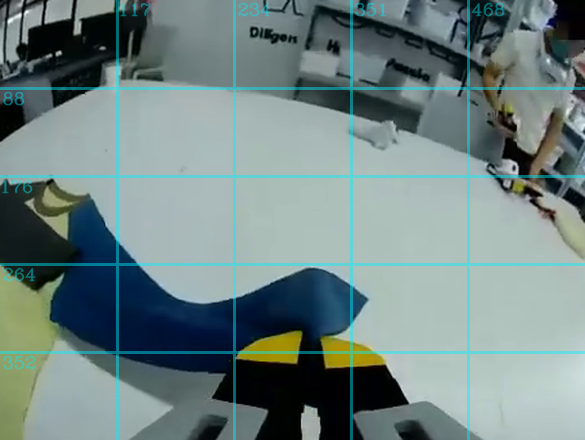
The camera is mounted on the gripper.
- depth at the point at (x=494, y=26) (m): 1.6
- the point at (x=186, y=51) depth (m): 2.1
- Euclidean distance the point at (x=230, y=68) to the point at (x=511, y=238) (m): 2.6
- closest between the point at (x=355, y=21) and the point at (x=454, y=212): point at (x=454, y=212)
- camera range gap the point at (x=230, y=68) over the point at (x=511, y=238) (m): 1.8
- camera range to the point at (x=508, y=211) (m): 0.6
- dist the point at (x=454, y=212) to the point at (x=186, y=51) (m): 2.7
